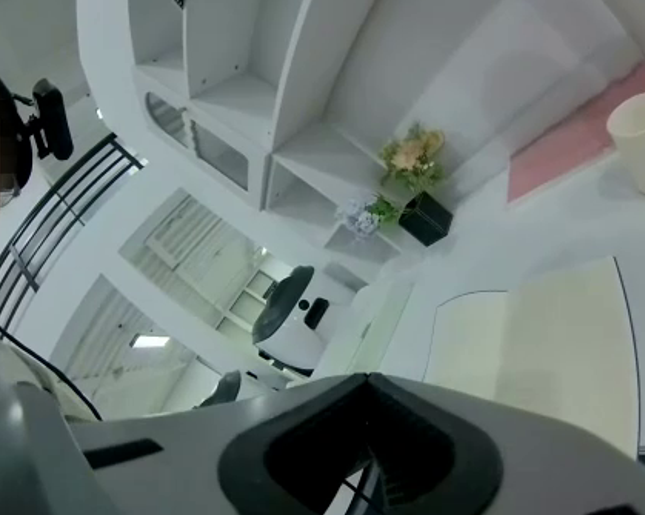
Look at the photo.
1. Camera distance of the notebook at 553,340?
16 centimetres or so.
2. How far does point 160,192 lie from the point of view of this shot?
I'd estimate 203 centimetres.
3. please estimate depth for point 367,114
Maybe 61 centimetres.
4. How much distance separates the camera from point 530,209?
Depth: 31 centimetres.
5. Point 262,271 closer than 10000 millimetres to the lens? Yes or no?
Yes.
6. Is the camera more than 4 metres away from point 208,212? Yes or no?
No.
